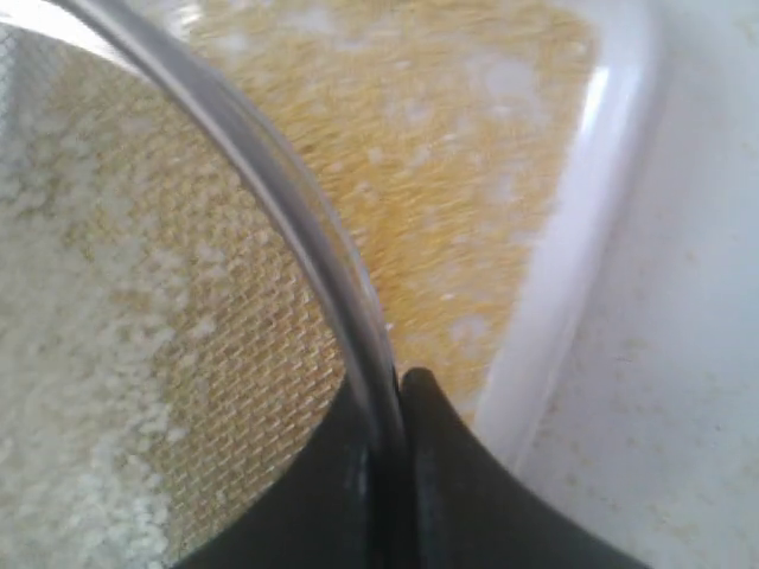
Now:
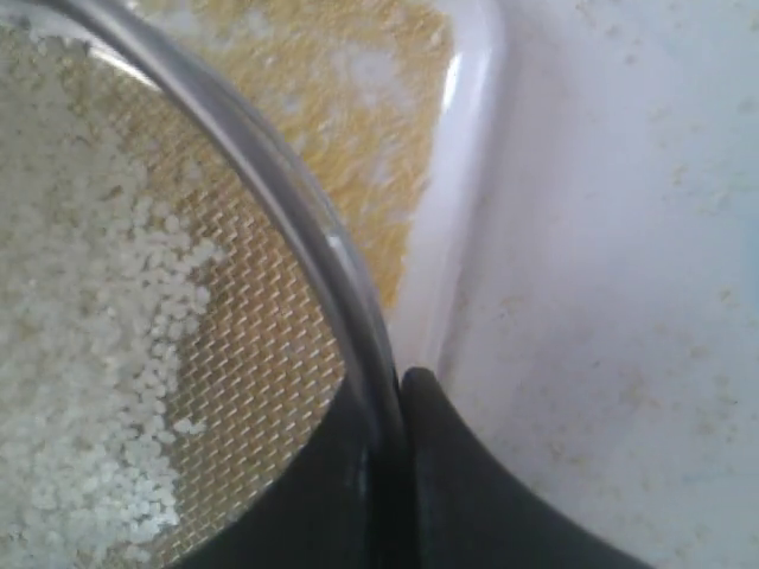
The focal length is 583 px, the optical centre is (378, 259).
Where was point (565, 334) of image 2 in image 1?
[692, 382]
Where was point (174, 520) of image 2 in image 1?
hidden
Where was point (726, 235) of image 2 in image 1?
out of view
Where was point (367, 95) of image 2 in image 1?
[499, 106]
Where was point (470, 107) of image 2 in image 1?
[611, 126]
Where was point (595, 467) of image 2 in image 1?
[710, 529]
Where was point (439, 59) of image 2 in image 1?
[582, 72]
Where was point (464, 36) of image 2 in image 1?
[613, 49]
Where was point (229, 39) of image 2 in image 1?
[361, 40]
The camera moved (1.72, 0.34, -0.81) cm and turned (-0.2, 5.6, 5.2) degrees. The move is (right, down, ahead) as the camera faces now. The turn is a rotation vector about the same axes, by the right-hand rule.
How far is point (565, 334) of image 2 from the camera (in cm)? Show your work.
Match in image 1: (692, 382)
Lens distortion: small
Without the rotation = (692, 382) rotated by (0.2, -5.6, -5.2) degrees = (631, 349)
Shift in x = 631 - 565 = 66 px
Pixels from centre = 631 - 378 = 253 px
Depth = (focal length × move right - pixels from centre × move ahead) / shift = (583 × 1.72 - 253 × (-0.81)) / 66 = (1002.76 - (-204.93)) / 66 = 1207.69 / 66 = 18.3 cm
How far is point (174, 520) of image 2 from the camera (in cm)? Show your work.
Match in image 1: hidden, so can't triangulate
Estimated depth ≈ 14.2 cm
